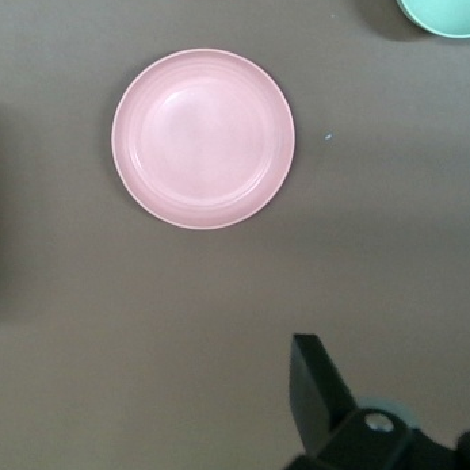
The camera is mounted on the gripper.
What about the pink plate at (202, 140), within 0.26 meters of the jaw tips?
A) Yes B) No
B) No
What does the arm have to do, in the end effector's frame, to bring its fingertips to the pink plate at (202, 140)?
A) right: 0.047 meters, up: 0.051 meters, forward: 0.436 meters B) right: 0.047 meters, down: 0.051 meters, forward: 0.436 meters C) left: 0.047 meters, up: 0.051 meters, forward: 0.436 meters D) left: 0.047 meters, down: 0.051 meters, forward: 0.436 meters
A) right: 0.047 meters, up: 0.051 meters, forward: 0.436 meters
